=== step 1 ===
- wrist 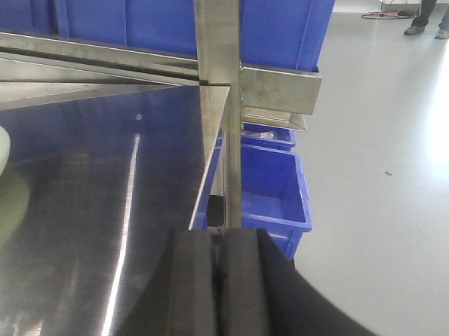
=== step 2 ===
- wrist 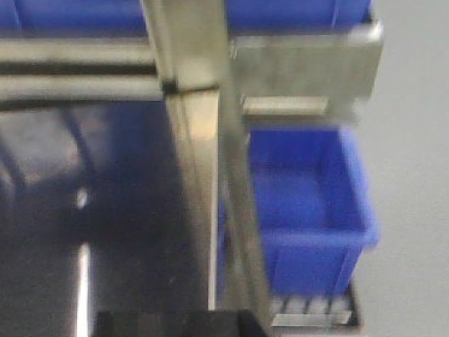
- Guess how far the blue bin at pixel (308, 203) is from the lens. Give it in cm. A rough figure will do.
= 119
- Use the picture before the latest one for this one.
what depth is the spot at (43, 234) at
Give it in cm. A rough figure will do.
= 30
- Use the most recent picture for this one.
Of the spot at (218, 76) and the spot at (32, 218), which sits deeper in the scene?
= spot at (218, 76)
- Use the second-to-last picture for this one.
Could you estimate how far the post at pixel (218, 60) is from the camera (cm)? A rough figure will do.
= 55
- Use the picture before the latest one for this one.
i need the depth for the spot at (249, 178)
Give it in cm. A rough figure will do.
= 128
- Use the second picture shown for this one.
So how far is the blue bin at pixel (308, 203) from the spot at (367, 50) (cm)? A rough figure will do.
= 67
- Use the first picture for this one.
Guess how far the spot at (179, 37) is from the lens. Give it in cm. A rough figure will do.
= 60
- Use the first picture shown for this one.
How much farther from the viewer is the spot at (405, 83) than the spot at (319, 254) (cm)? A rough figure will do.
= 131
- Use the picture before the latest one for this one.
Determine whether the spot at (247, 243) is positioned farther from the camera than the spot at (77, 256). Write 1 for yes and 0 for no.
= 0
